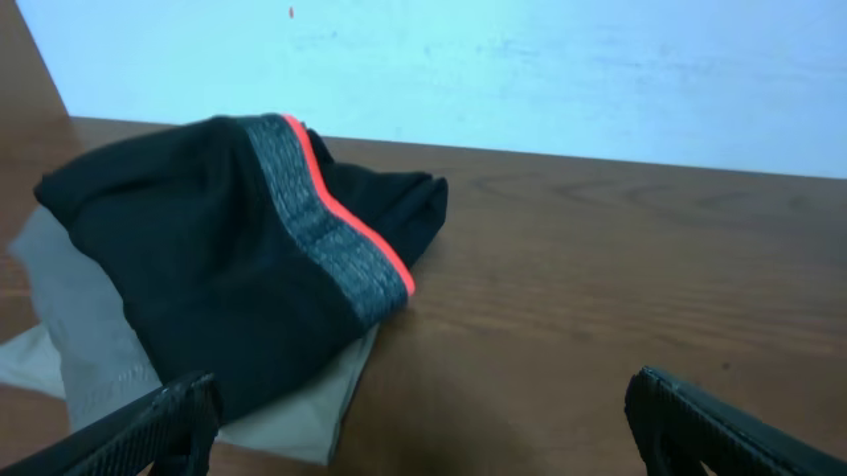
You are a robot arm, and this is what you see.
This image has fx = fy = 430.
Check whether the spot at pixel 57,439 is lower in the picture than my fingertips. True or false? true
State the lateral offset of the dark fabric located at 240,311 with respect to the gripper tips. left 101 millimeters
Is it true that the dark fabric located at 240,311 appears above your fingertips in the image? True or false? true
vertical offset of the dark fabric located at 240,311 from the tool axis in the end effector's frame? down 66 millimeters
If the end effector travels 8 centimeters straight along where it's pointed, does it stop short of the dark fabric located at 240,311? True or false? true
